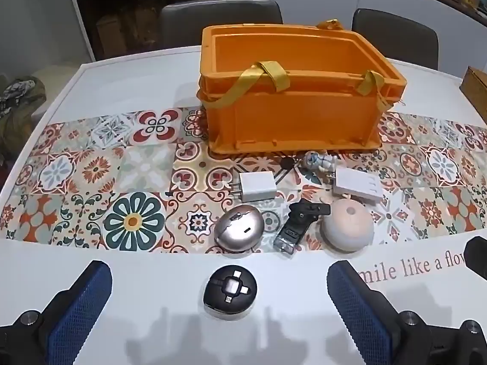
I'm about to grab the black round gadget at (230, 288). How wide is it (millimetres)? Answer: The black round gadget at (230, 288): about 53 mm.
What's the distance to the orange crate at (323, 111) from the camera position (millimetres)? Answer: 341 mm.
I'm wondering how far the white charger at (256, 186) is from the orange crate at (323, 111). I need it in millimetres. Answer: Somewhere around 145 mm.
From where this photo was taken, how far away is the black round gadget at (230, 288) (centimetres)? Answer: The depth is 26.5 cm.
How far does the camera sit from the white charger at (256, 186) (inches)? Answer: I'd say 13.6 in.
